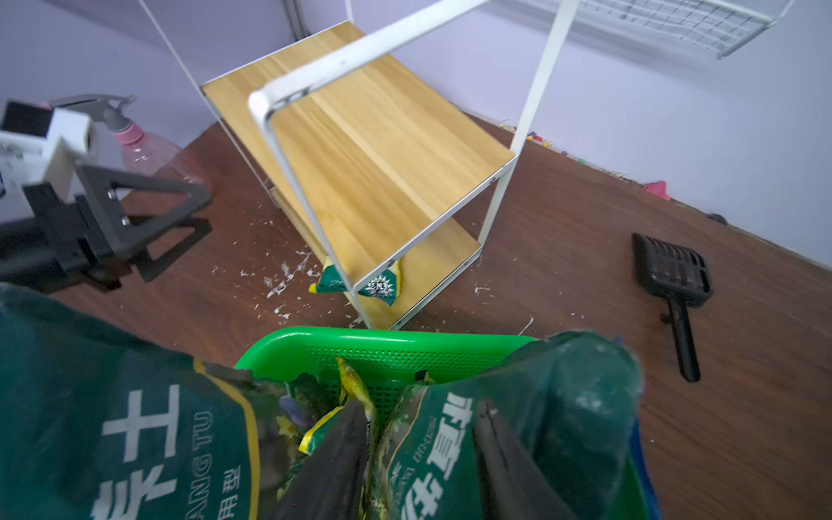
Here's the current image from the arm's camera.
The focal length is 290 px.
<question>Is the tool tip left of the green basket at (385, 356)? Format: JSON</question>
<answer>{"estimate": false}</answer>
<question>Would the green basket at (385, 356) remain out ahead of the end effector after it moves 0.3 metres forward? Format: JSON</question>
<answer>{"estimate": false}</answer>
